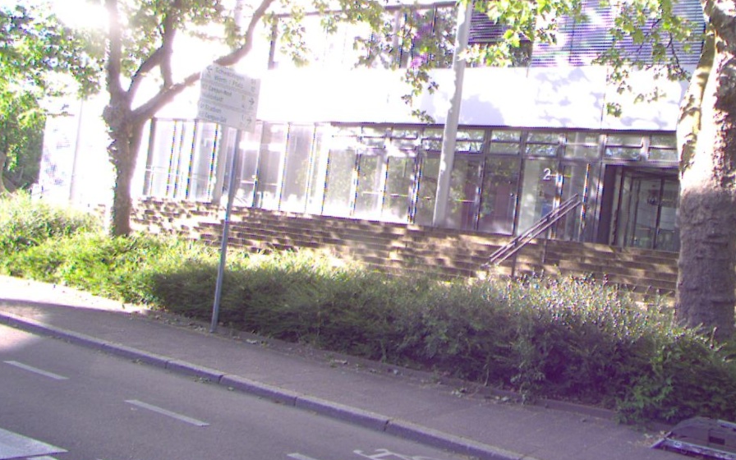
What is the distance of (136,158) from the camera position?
14824 millimetres

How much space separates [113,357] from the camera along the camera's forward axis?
9848 millimetres

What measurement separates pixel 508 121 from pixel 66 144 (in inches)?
873

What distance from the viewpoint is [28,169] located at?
183ft

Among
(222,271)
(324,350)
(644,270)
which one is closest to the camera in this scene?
(324,350)

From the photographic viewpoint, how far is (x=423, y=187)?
3228cm

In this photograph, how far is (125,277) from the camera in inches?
521

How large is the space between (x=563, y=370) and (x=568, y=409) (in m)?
0.51

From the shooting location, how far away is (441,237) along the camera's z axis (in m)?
19.7

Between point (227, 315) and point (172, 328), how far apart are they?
787 mm

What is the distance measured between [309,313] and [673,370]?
498 cm

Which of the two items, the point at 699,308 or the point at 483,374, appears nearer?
the point at 699,308

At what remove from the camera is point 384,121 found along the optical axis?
87.5 ft

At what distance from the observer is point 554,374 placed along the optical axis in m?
9.03

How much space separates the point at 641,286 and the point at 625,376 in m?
7.60

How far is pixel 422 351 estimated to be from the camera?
31.9 ft

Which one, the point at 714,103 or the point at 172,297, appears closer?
the point at 714,103

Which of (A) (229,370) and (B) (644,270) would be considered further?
(B) (644,270)

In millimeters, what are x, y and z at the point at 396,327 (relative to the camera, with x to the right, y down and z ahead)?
(373, 1176, 10134)

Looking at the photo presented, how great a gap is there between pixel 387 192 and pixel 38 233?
644 inches

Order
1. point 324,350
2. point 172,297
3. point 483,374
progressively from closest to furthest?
point 483,374, point 324,350, point 172,297

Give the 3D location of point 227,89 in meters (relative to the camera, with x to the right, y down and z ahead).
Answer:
(-1.87, -1.81, 11.34)

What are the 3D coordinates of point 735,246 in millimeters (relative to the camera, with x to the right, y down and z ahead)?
(3919, 168, 8270)
